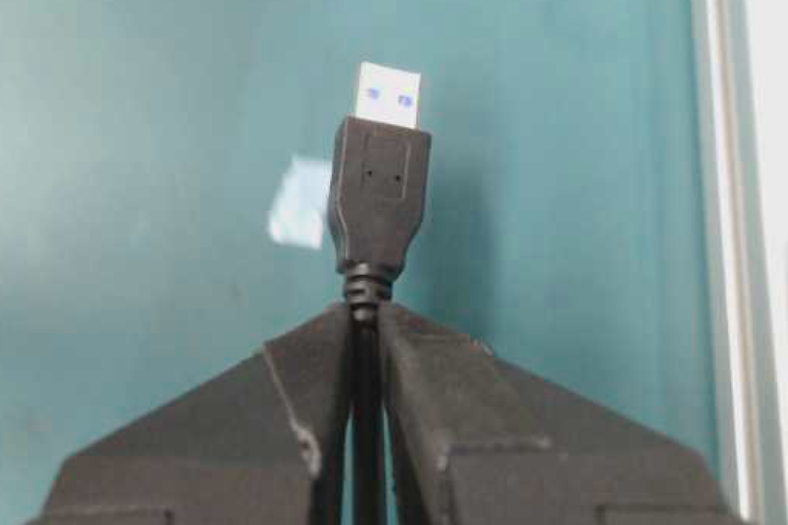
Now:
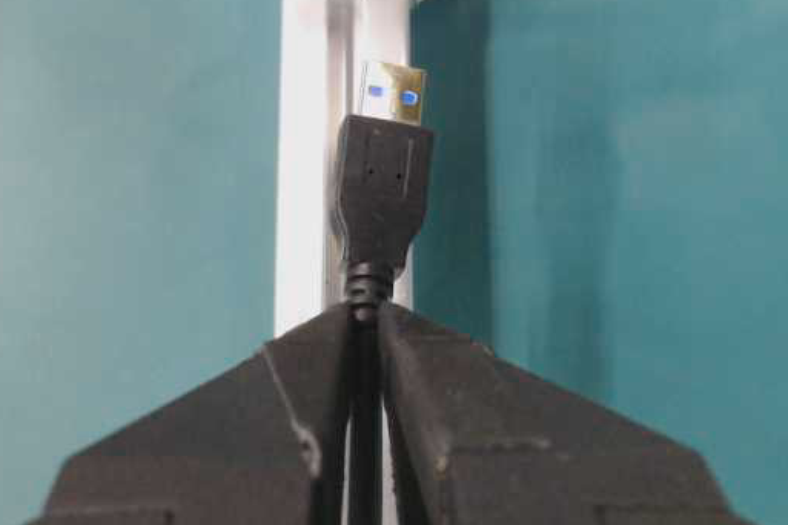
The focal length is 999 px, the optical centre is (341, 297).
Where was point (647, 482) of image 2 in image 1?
on the gripper
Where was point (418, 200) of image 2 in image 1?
moved
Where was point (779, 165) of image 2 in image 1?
out of view
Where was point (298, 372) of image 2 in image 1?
on the gripper
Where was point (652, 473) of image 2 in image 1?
on the gripper
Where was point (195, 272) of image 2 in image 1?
[584, 188]
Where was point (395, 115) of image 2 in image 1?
moved
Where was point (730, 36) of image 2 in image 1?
out of view
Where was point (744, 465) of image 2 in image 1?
out of view
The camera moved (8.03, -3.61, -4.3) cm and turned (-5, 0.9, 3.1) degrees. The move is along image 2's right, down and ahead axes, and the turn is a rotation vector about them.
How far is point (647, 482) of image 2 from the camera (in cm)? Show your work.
Same point in image 1: it moves with the camera, so can't triangulate
Estimated depth ≈ 7.8 cm
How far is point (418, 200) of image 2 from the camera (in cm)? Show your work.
Same point in image 1: it moved, so can't triangulate
Estimated depth ≈ 16.2 cm
